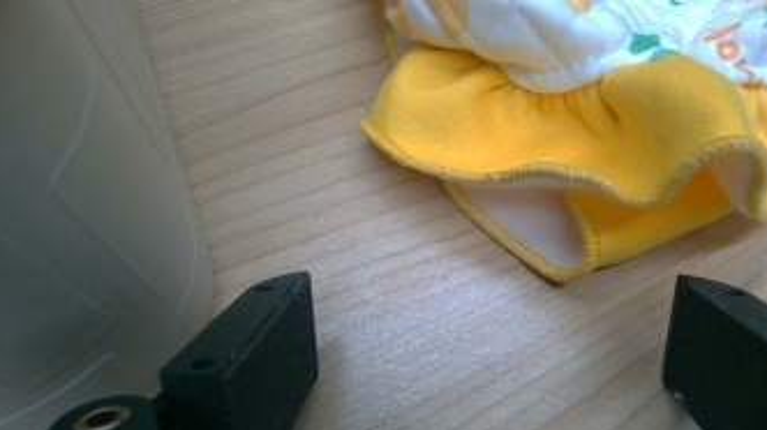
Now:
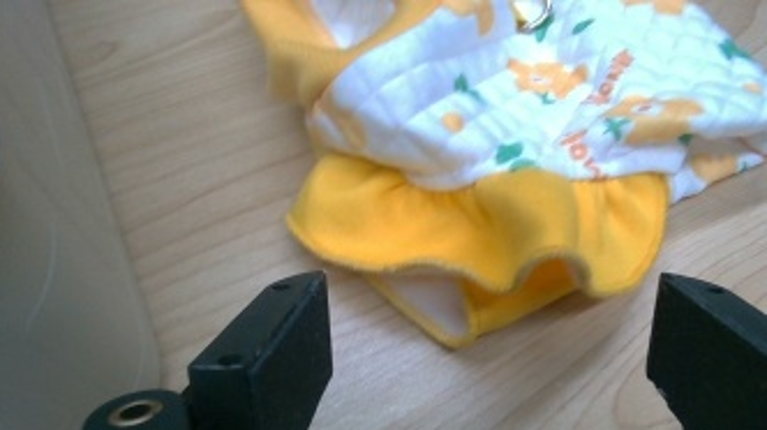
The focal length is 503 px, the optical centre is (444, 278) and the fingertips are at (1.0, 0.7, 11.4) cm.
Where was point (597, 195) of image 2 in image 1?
[750, 103]
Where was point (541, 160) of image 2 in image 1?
[686, 53]
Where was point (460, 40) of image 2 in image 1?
out of view
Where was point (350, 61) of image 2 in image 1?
out of view
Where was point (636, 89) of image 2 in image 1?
out of view
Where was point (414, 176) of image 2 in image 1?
[520, 74]
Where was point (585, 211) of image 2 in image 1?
[748, 112]
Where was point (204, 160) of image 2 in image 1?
[266, 64]
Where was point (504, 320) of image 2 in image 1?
[629, 251]
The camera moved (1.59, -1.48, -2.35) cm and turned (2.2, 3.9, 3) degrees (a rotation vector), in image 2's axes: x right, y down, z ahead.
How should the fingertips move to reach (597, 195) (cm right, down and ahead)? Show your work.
In image 1: (750, 103)
Lens distortion: small
With the camera's turn undone = (750, 103) rotated by (-2.2, -3.9, -3) degrees = (693, 116)
Shift in x = 693 - 597 = 96 px
Pixels from centre = 693 - 444 = 249 px
Depth = (focal length * move right - pixels from centre * move ahead) / shift = (503 * 1.59 - 249 * (-2.35)) / 96 = (799.77 - (-585.15)) / 96 = 1384.92 / 96 = 14.4 cm
Right of the camera = (x - centre x) * depth / focal length = (597 - 444) * 14.4 / 503 = 4.4 cm
Down from the camera = (y - centre y) * depth / focal length = (195 - 278) * 14.4 / 503 = -2.4 cm
From the fingertips = (right, down, depth) - fingertips = (4.4, -2.4, 14.4) - (1.0, 0.7, 11.4) = (3.4, -3.1, 3.0) cm
Between the fingers? no
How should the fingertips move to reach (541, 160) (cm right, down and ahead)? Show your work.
In image 1: (686, 53)
Lens distortion: small
With the camera's turn undone = (686, 53) rotated by (-2.2, -3.9, -3) degrees = (631, 71)
Shift in x = 631 - 541 = 90 px
Pixels from centre = 631 - 444 = 187 px
Depth = (focal length * move right - pixels from centre * move ahead) / shift = (503 * 1.59 - 187 * (-2.35)) / 90 = (799.77 - (-439.45)) / 90 = 1239.22 / 90 = 13.8 cm
Right of the camera = (x - centre x) * depth / focal length = (541 - 444) * 13.8 / 503 = 2.7 cm
Down from the camera = (y - centre y) * depth / focal length = (160 - 278) * 13.8 / 503 = -3.2 cm
From the fingertips = (right, down, depth) - fingertips = (2.7, -3.2, 13.8) - (1.0, 0.7, 11.4) = (1.7, -3.9, 2.4) cm
Between the fingers? no
